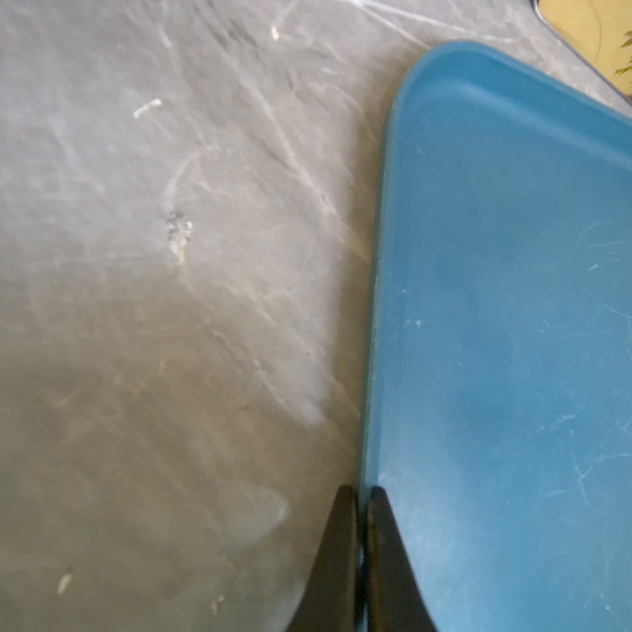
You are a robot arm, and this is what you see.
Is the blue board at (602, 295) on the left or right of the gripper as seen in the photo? right
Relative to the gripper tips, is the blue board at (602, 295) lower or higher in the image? higher
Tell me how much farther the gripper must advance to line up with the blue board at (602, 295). 0.066 m
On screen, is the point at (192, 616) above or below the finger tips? below
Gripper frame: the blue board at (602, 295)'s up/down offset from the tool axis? 0.028 m up
